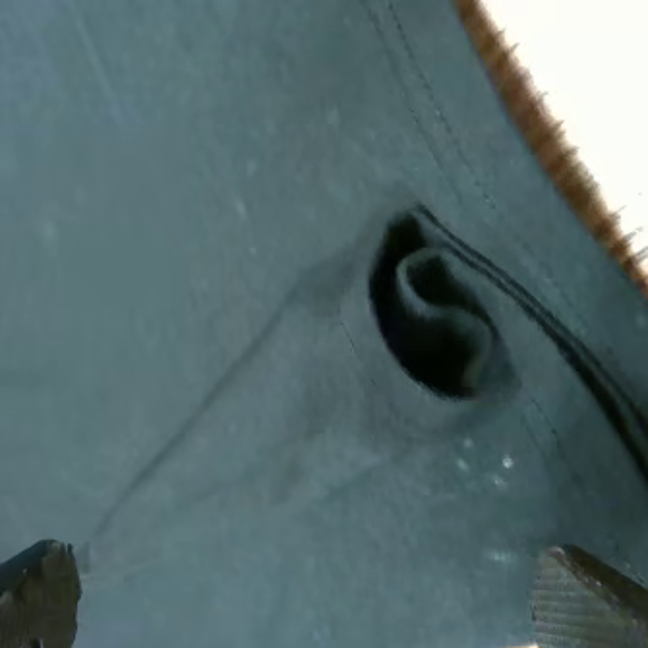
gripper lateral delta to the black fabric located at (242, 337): Left by 0.8 in
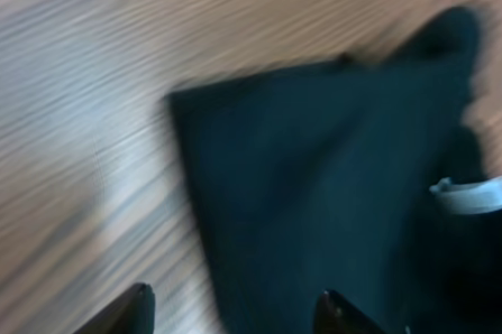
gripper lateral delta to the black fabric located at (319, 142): Right by 2.0 in
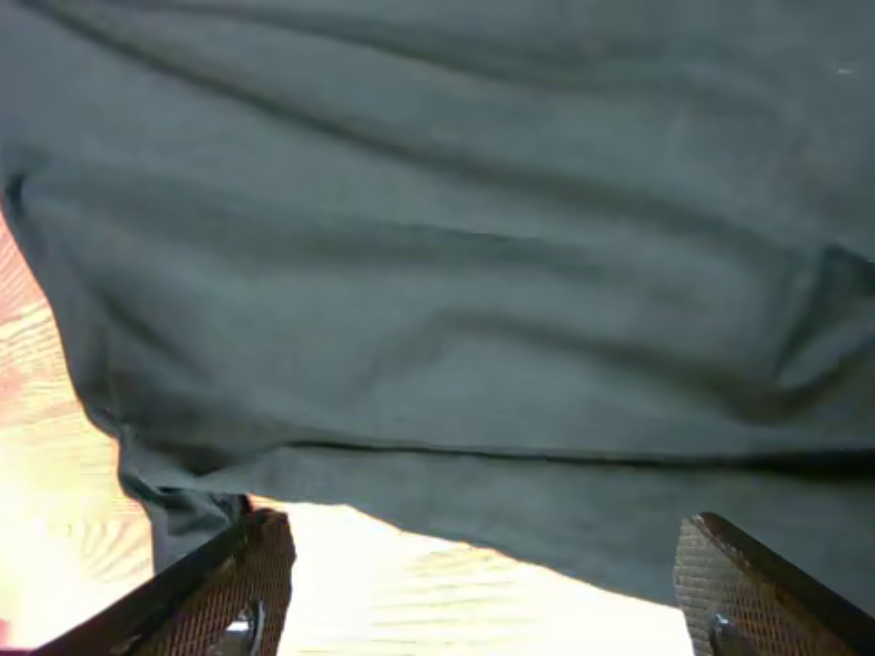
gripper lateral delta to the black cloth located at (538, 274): Right by 0.7 in
